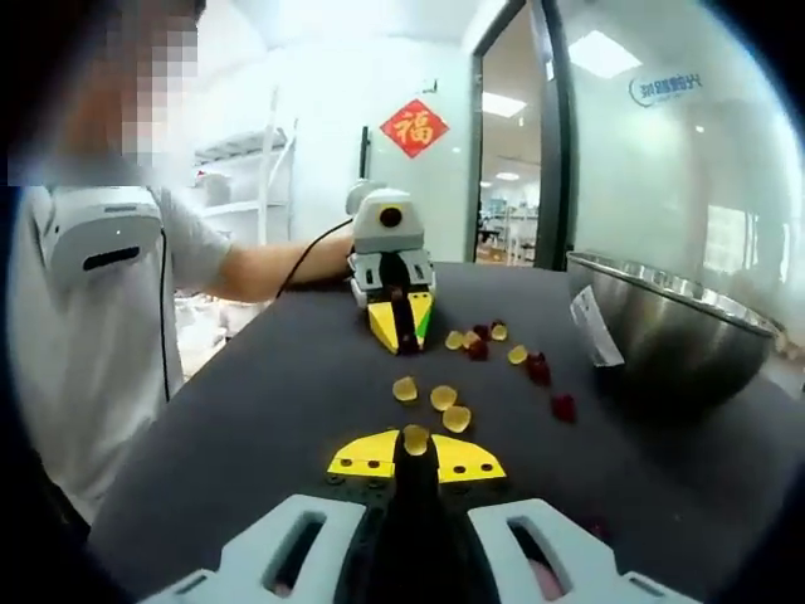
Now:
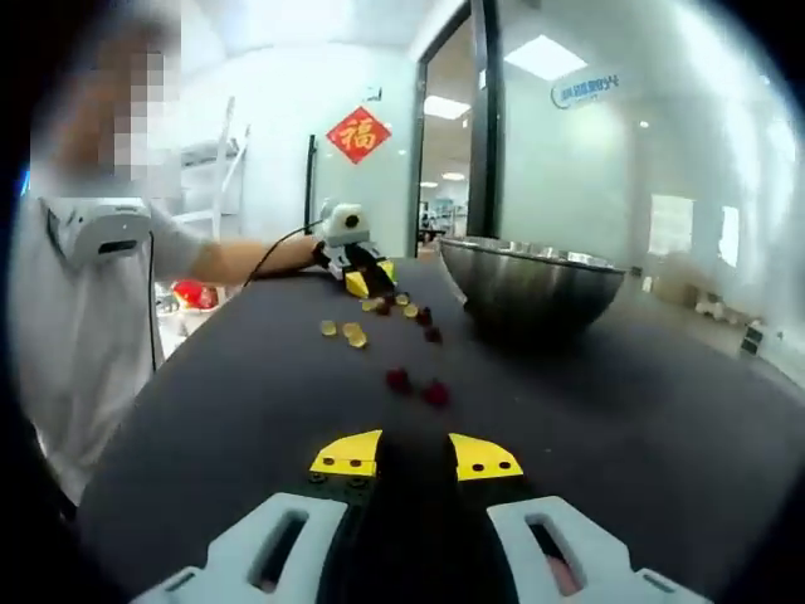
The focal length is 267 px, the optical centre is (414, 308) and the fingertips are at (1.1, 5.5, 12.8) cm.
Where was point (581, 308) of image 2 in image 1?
[731, 376]
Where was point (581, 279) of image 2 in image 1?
[743, 343]
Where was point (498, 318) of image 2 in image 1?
[638, 373]
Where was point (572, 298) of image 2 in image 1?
[729, 365]
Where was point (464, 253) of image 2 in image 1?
[616, 284]
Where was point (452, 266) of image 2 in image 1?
[599, 296]
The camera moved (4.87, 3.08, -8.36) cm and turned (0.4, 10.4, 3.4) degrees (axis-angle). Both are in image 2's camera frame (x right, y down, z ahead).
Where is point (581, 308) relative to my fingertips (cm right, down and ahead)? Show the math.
Match in image 1: (731, 376)
Lens distortion: too large to triangulate
Estimated depth: about 18.1 cm
Right of the camera: about 13.2 cm
Down from the camera: about 0.0 cm
Offset = (right, down, depth) - fingertips = (13.2, 0.0, 18.1) - (1.1, 5.5, 12.8) = (12.1, -5.5, 5.3) cm
Between the fingers? no
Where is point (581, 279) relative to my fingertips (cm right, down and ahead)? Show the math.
Match in image 1: (743, 343)
Lens distortion: too large to triangulate
Estimated depth: about 16.8 cm
Right of the camera: about 12.3 cm
Down from the camera: about -2.1 cm
Offset = (right, down, depth) - fingertips = (12.3, -2.1, 16.8) - (1.1, 5.5, 12.8) = (11.2, -7.6, 4.0) cm
Between the fingers? no
